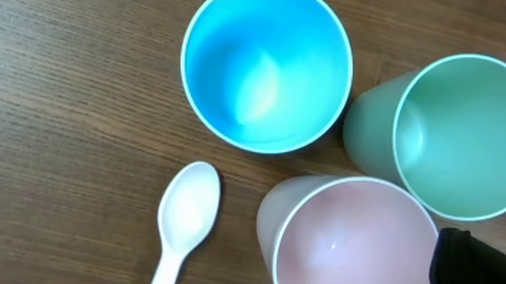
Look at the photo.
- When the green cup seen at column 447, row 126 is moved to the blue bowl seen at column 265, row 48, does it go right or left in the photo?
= left
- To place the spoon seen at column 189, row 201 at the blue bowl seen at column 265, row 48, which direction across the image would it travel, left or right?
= right
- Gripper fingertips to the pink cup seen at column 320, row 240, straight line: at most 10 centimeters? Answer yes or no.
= No.
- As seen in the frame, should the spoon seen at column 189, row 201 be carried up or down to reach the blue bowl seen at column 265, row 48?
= up
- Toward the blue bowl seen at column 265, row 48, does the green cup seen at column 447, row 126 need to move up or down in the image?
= up
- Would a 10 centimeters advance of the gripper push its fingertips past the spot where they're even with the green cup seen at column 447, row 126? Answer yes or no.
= No.
